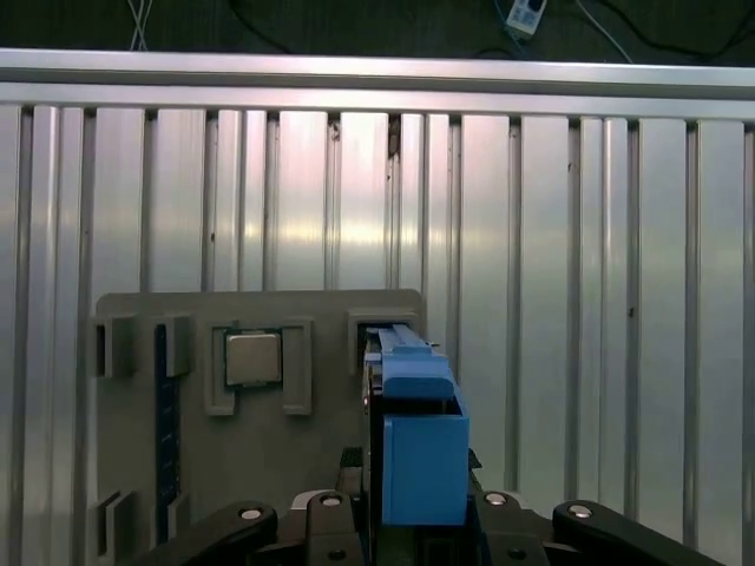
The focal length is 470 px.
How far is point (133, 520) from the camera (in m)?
0.285
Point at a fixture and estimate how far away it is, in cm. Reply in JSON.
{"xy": [295, 472], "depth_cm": 29.3}
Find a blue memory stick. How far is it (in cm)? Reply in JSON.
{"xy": [165, 414], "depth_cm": 27.9}
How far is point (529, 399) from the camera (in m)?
0.305
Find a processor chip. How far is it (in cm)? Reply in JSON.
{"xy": [254, 357], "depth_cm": 28.6}
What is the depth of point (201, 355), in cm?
28.8
